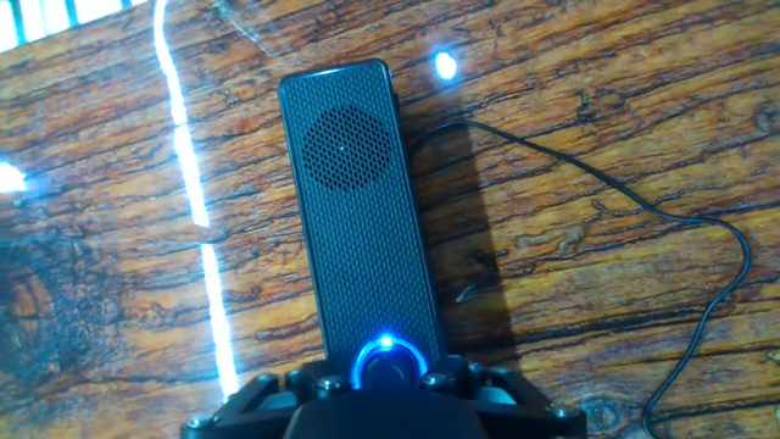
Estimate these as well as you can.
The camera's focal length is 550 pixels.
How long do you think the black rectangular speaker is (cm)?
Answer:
14.1
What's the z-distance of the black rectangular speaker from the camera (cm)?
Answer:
26.8
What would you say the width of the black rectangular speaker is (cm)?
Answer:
5.7
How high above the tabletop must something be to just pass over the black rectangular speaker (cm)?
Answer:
6.2
